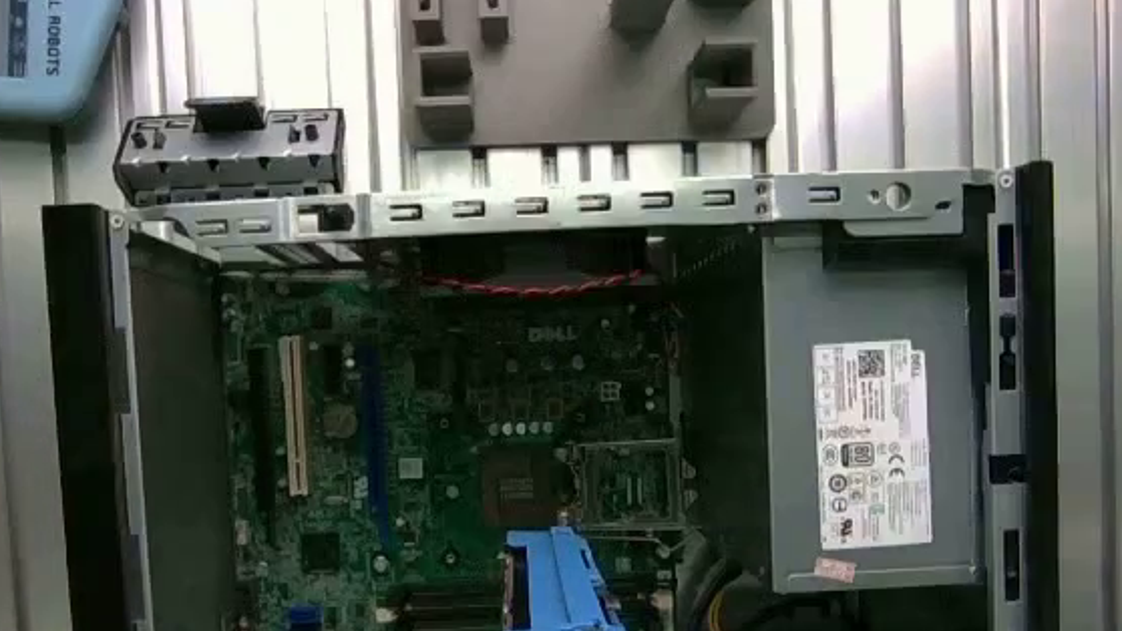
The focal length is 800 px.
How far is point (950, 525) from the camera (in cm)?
29.9
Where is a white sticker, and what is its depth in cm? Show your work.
Pixel: (871, 382)
Endpoints: (868, 341), (877, 546)
Size in pixels = √((877 − 868)² + (546 − 341)²) = 205 px
Actual size ≈ 7.7 cm
Distance = focal length × actual size / size in pixels = 800 × 7.7 / 205 = 30.0 cm
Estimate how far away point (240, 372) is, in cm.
43.4
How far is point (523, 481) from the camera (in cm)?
43.8
